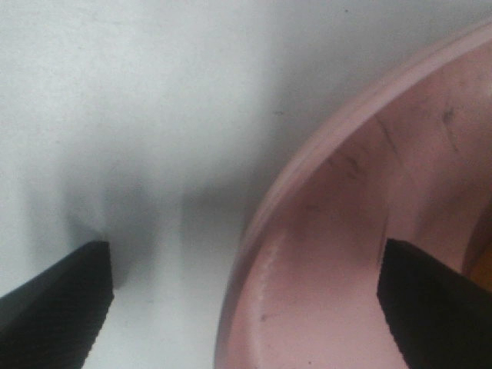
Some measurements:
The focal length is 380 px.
Q1. Figure out the distance from the fingertips to the pink plate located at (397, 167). I need it in inches. Roughly is fine. Digits only.
A1. 2

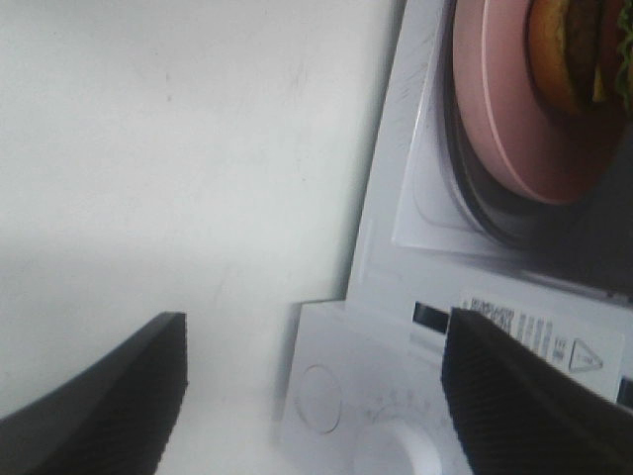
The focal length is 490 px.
Q2. Figure out the distance from the fingertips to the pink plate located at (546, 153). I need it in inches. Roughly is fine. Digits only.
A2. 10

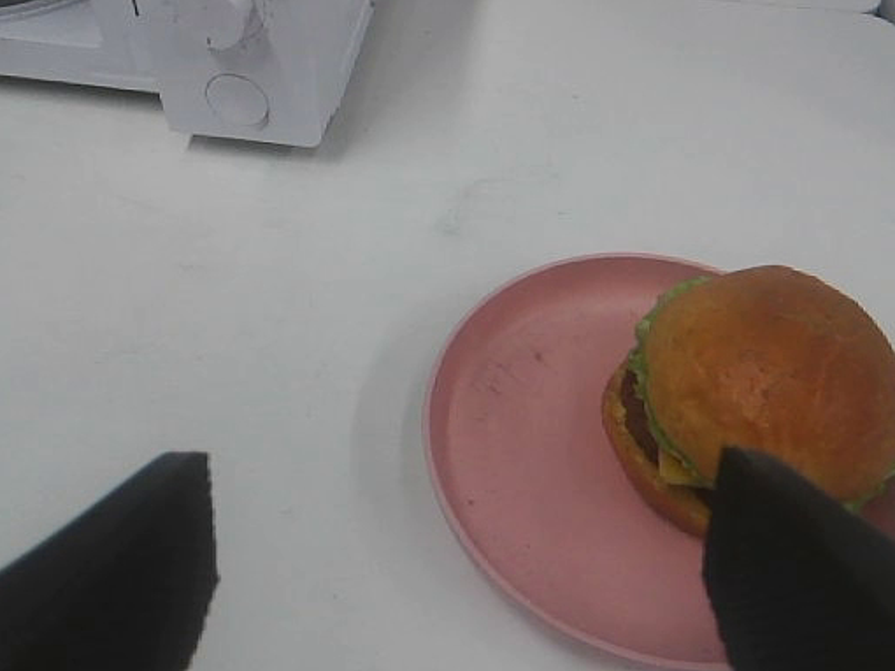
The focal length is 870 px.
Q3. Figure out the distance from the fingertips to the microwave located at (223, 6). I need it in inches. Roughly is fine. Digits only.
A3. 15

